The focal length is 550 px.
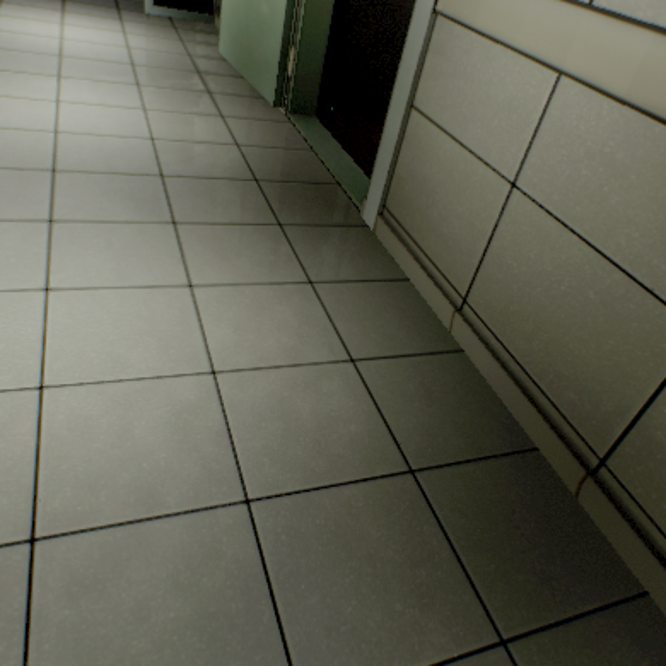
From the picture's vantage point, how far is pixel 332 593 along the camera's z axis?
129 centimetres

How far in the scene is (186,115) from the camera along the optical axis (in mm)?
3627

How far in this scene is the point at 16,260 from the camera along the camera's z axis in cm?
205

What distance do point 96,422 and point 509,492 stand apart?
1.23 metres

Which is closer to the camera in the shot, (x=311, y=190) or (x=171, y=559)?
(x=171, y=559)

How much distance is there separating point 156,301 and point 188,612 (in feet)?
3.79

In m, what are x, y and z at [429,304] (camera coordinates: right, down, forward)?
(0.42, -0.12, 2.38)

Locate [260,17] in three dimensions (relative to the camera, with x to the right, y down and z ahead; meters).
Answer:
(-0.53, -2.30, 4.03)

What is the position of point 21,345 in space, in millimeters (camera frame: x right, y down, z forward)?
(-978, 42, 1721)

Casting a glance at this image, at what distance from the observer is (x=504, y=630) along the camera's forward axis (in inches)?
51.2

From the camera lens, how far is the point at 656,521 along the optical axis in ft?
4.75

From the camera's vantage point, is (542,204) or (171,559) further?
(542,204)

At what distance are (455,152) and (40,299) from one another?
1641 mm

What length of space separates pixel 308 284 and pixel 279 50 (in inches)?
90.9

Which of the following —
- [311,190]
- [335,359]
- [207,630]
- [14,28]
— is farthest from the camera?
[14,28]

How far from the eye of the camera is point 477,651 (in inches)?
49.3

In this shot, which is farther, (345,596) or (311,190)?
(311,190)

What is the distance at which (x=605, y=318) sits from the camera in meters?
1.56

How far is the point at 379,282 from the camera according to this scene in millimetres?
2448

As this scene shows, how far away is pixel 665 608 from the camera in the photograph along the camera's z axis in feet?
4.65

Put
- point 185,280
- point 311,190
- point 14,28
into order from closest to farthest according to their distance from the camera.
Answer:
point 185,280 → point 311,190 → point 14,28

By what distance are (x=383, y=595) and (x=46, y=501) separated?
85cm

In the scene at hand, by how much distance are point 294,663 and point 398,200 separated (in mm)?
2012
